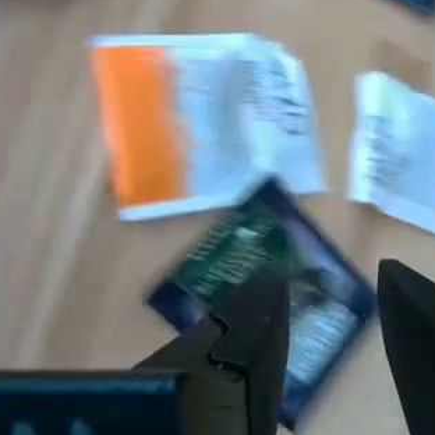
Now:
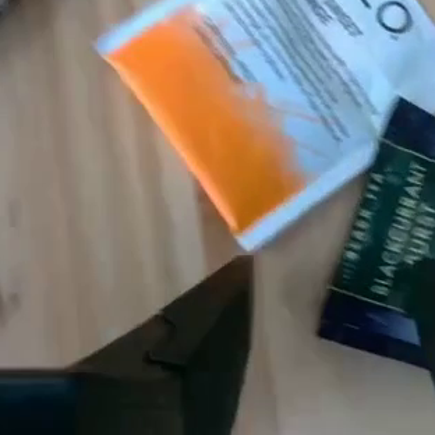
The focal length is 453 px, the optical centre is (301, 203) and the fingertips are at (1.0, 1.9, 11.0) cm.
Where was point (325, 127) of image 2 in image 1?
[218, 167]
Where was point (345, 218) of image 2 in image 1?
[199, 232]
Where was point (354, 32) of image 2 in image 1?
[261, 118]
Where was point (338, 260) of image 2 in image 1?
[181, 258]
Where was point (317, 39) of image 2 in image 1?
[237, 110]
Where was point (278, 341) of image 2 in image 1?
[113, 294]
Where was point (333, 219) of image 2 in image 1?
[194, 229]
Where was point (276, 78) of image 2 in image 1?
[202, 120]
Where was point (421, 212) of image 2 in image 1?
[255, 252]
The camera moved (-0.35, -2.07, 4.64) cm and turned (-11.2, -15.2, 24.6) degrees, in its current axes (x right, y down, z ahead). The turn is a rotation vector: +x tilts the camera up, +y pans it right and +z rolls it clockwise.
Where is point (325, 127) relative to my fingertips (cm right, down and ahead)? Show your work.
Same point in image 1: (218, 167)
Lens distortion: small
With the camera's turn undone = (218, 167) rotated by (11.2, 15.2, -24.6) degrees = (309, 92)
Parallax in y = 92 - 127 = -35 px
Pixels from centre = 92 - 203 = -111 px
Depth = (focal length * move down - pixels from centre * move ahead) / parallax = (453 * (-2.07) - (-111) * 4.64) / (-35) = (-937.71 - (-515.04)) / (-35) = -422.67 / (-35) = 12.1 cm
Right of the camera = (x - centre x) * depth / focal length = (325 - 301) * 12.1 / 453 = 0.6 cm
Down from the camera = (y - centre y) * depth / focal length = (127 - 203) * 12.1 / 453 = -2.0 cm
Offset = (right, down, depth) - fingertips = (0.6, -2.0, 12.1) - (1.0, 1.9, 11.0) = (-0.4, -3.9, 1.1) cm
Would closing now pinch that exact spot? no
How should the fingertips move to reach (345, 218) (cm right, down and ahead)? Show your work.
Same point in image 1: (199, 232)
Lens distortion: small
With the camera's turn undone = (199, 232) rotated by (11.2, 15.2, -24.6) degrees = (320, 159)
Parallax in y = 159 - 218 = -59 px
Pixels from centre = 159 - 203 = -44 px
Depth = (focal length * move down - pixels from centre * move ahead) / parallax = (453 * (-2.07) - (-44) * 4.64) / (-59) = (-937.71 - (-204.16)) / (-59) = -733.55 / (-59) = 12.4 cm
Right of the camera = (x - centre x) * depth / focal length = (345 - 301) * 12.4 / 453 = 1.2 cm
Down from the camera = (y - centre y) * depth / focal length = (218 - 203) * 12.4 / 453 = 0.4 cm
Offset = (right, down, depth) - fingertips = (1.2, 0.4, 12.4) - (1.0, 1.9, 11.0) = (0.2, -1.5, 1.4) cm
Would closing now pinch that exact spot? no
